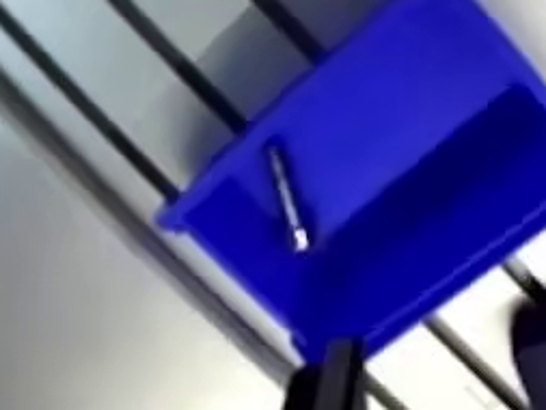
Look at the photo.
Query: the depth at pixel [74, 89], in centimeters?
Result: About 40.3 cm from the camera.
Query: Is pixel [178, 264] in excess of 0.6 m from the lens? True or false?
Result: false
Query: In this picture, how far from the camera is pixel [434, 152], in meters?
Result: About 0.371 m.
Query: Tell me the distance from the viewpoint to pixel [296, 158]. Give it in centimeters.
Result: About 38.7 cm.
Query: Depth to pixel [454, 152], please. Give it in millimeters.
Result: Approximately 366 mm.
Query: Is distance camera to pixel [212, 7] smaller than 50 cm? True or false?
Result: true
